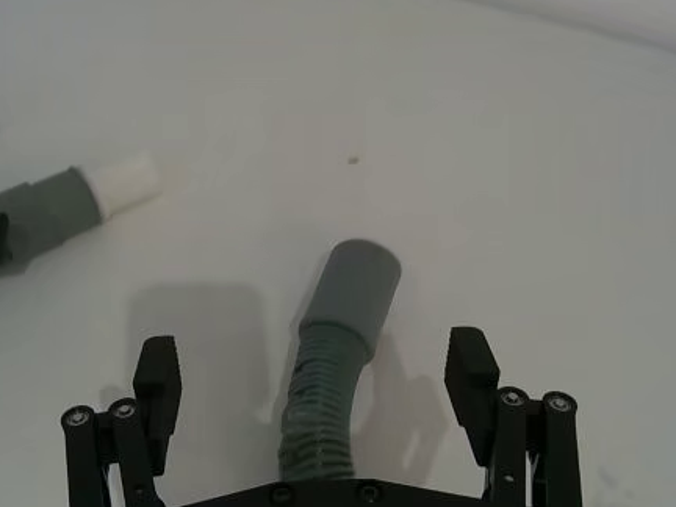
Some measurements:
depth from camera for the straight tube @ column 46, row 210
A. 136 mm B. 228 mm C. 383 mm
B.
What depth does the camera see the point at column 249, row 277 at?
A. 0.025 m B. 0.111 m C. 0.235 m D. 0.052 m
C.
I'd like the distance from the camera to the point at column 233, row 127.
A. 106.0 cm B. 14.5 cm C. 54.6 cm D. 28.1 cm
D.
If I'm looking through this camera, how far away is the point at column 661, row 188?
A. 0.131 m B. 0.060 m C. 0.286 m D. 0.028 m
C.
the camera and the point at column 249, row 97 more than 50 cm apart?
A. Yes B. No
B.
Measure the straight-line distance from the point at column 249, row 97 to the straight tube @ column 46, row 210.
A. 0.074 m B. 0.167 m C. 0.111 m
C.
